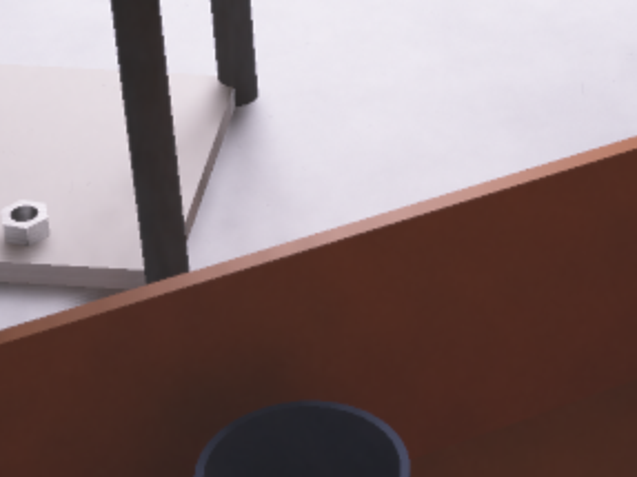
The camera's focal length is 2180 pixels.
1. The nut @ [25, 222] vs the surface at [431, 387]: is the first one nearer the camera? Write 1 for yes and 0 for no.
0
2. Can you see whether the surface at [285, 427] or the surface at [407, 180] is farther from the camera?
the surface at [407, 180]
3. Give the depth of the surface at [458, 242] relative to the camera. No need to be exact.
about 809 millimetres
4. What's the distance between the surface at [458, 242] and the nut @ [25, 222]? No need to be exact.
about 243 millimetres
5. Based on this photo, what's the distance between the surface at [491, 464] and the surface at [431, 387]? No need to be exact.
about 42 millimetres
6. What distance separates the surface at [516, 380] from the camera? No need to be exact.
about 862 millimetres
